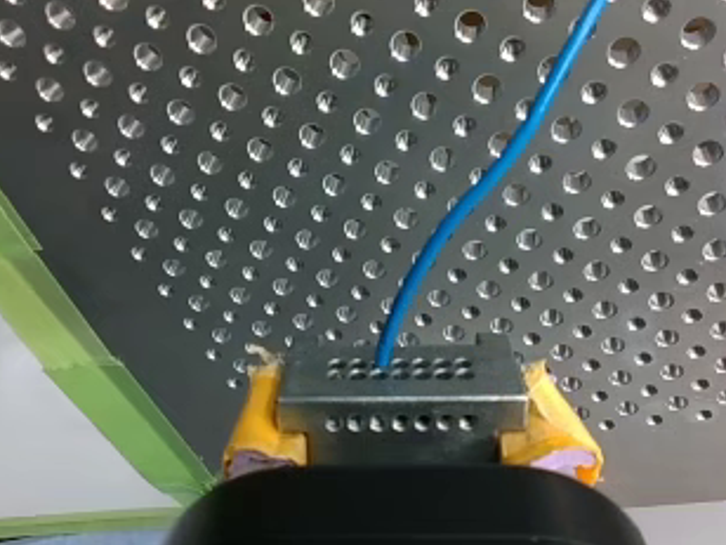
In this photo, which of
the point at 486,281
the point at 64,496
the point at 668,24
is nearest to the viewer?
the point at 668,24

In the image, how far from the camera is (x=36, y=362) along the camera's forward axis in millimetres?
351

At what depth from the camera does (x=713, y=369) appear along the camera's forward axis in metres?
0.283

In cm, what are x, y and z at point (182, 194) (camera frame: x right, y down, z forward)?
(-6.7, -2.9, 26.7)

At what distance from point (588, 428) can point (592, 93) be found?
0.163 metres

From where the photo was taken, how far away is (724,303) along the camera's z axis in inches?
10.24

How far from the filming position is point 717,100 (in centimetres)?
21.1

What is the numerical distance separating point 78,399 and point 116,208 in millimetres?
135

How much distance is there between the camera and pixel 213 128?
24.7 cm

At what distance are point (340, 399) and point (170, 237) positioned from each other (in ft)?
0.633

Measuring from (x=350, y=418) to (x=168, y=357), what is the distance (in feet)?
0.794

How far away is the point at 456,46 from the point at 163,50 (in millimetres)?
93

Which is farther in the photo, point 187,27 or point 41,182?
point 41,182

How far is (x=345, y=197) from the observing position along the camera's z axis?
256 millimetres

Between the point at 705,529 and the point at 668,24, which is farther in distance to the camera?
the point at 705,529

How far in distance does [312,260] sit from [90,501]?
264 mm

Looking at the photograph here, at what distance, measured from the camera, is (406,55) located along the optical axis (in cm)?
21.9

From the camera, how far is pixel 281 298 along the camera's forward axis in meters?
0.294

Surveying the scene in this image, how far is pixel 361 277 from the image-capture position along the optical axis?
0.280 m

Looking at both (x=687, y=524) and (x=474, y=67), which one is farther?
(x=687, y=524)

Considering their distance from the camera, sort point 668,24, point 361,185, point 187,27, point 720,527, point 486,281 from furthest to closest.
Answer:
point 720,527
point 486,281
point 361,185
point 187,27
point 668,24

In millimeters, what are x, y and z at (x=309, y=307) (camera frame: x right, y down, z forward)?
(-22, 15, 296)

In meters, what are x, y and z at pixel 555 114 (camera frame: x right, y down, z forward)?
(0.060, -0.050, 0.223)
